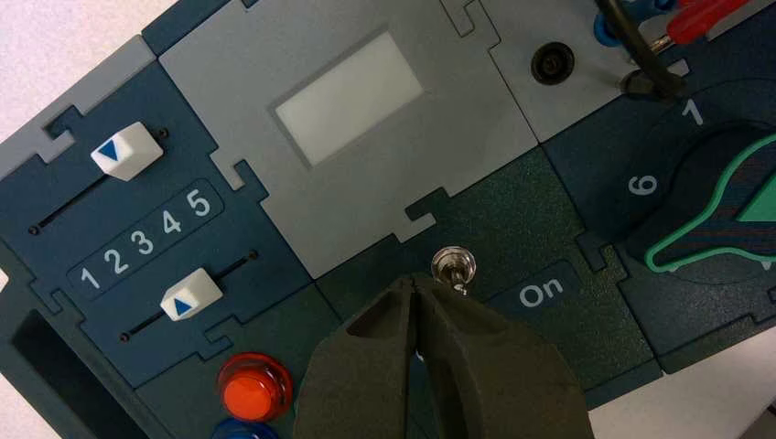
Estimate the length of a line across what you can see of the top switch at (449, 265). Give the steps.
True size ≈ 1.8 cm
Edge pixels: (432, 259), (474, 276)
Size in pixels = √((474 - 432)² + (276 - 259)²) = 45 px
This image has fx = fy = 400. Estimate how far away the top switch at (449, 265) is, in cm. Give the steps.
Depth = focal length · true size / size in pixels = 400 · 1.8 / 45 = 16.0 cm
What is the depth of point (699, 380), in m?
0.253
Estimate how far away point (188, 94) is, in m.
0.142
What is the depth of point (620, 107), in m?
0.136
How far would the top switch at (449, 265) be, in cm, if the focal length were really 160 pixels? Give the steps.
Depth = focal length · true size / size in pixels = 160 · 1.8 / 45 = 6.4 cm
